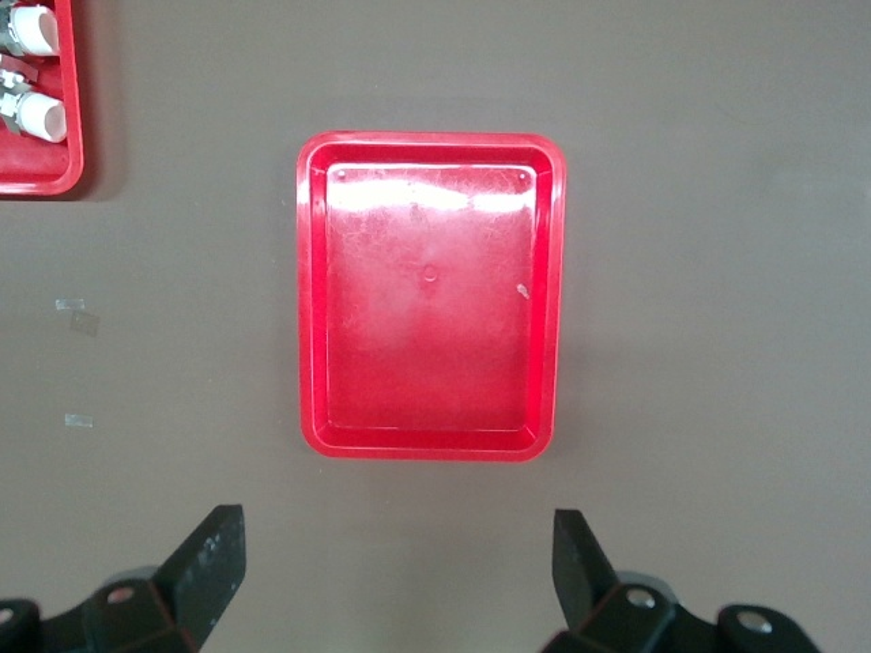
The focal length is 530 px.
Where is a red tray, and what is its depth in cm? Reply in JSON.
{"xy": [430, 231], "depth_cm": 55.2}
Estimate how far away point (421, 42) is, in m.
0.527
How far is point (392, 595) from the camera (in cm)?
61.1
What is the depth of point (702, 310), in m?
0.559
